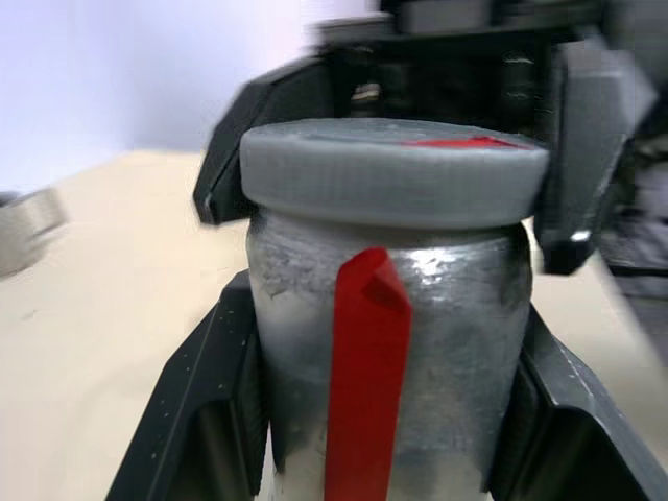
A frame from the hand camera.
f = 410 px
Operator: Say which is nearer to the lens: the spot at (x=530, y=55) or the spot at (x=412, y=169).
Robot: Of the spot at (x=530, y=55) and the spot at (x=412, y=169), nearest the camera position is the spot at (x=412, y=169).
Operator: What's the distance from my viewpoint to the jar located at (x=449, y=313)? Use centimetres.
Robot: The jar located at (x=449, y=313) has a depth from the camera of 5.6 cm.
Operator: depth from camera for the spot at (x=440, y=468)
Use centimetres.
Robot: The range from the camera to the spot at (x=440, y=468) is 6.3 cm.
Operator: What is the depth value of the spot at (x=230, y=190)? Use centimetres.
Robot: Seen from the camera, the spot at (x=230, y=190) lies at a depth of 6.9 cm.
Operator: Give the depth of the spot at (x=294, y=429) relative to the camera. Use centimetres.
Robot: The distance from the camera to the spot at (x=294, y=429) is 6.7 cm.
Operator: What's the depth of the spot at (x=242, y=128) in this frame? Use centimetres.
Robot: The distance between the camera and the spot at (x=242, y=128) comes out to 7.5 cm.
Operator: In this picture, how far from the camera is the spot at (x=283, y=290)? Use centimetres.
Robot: The depth at the spot at (x=283, y=290) is 6.1 cm.
